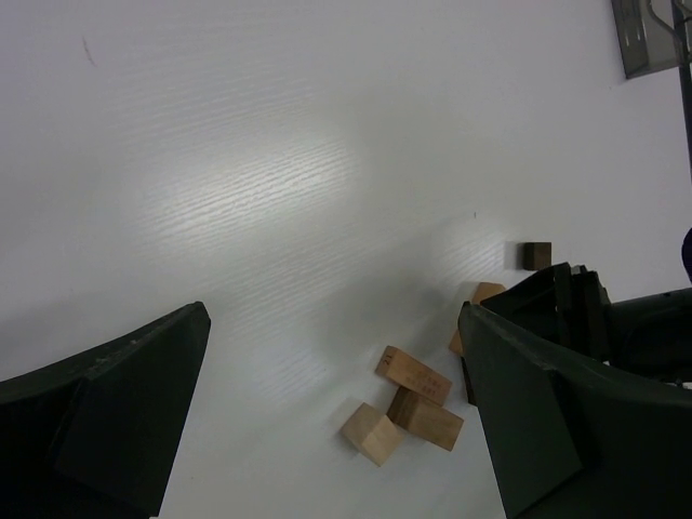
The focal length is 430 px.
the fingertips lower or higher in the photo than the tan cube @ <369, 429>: higher
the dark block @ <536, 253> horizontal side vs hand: right
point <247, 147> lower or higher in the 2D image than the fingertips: higher
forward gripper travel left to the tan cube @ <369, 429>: 2.5 cm
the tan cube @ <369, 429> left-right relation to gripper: right
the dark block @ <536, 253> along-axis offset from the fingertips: 20.1 cm
